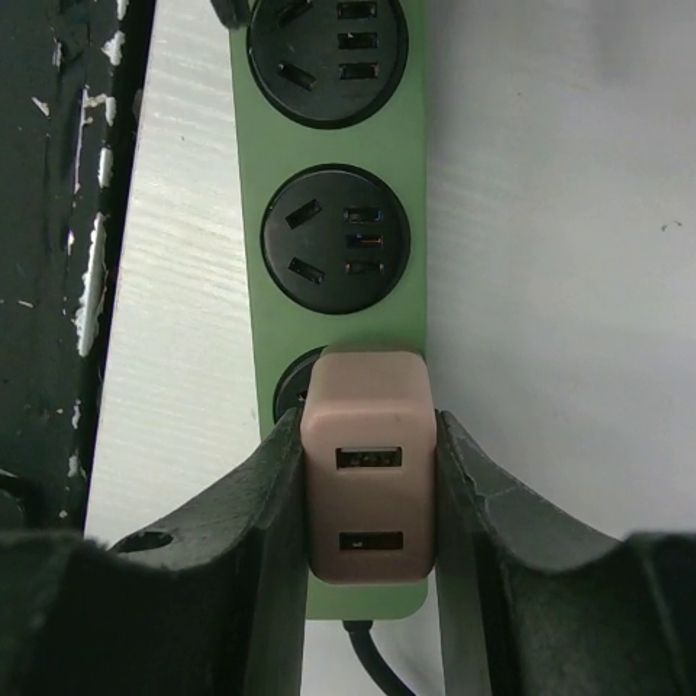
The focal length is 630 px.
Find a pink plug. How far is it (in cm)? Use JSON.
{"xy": [367, 464], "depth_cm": 11.9}
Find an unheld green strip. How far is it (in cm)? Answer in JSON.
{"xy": [332, 154], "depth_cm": 14.8}
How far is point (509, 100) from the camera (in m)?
0.176
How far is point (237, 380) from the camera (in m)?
0.205
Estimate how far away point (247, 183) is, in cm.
15.1
